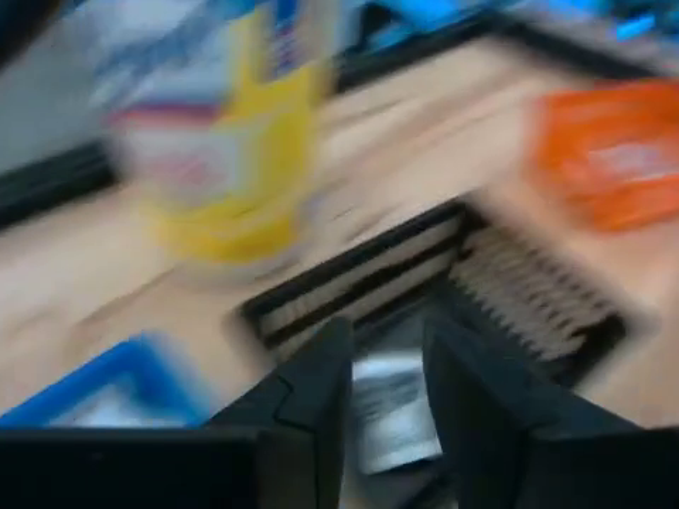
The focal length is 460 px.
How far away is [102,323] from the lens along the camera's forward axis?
0.843 feet

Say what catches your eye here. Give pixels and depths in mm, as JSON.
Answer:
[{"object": "white packet", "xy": [386, 410], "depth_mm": 223}]

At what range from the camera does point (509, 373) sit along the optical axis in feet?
0.24

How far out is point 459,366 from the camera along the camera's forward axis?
3.14 inches

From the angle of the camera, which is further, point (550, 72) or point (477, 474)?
point (550, 72)

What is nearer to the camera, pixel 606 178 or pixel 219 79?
pixel 219 79

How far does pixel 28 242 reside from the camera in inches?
11.63

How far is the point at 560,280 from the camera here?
0.764ft

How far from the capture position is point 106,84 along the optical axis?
200 mm

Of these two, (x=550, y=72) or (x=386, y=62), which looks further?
(x=550, y=72)

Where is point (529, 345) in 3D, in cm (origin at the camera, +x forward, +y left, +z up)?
(25.9, -10.9, -5.2)

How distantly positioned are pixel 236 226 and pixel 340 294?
6.7 centimetres

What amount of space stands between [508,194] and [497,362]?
12.25 inches

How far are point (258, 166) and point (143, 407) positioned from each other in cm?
12.0

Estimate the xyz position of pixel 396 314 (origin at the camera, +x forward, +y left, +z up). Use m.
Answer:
(0.271, -0.034, -0.036)

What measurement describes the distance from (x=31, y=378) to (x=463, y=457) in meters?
0.24

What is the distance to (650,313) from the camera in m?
0.28

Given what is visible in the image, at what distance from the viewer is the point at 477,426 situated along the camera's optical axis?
0.240 ft
